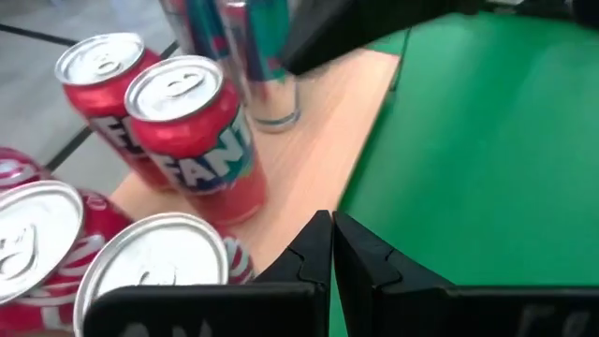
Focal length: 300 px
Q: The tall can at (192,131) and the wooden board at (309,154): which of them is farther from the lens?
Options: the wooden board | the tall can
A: the wooden board
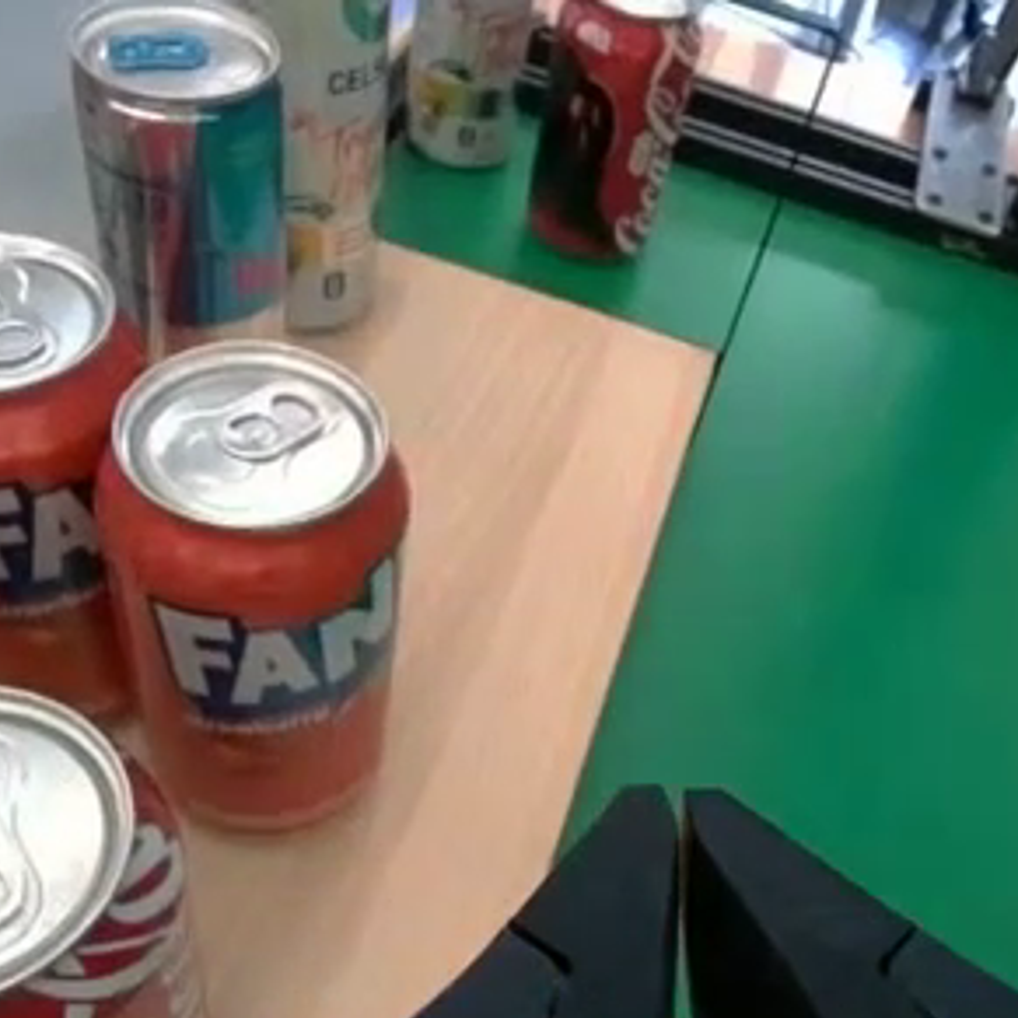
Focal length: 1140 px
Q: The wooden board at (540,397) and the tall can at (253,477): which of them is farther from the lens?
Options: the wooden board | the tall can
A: the wooden board
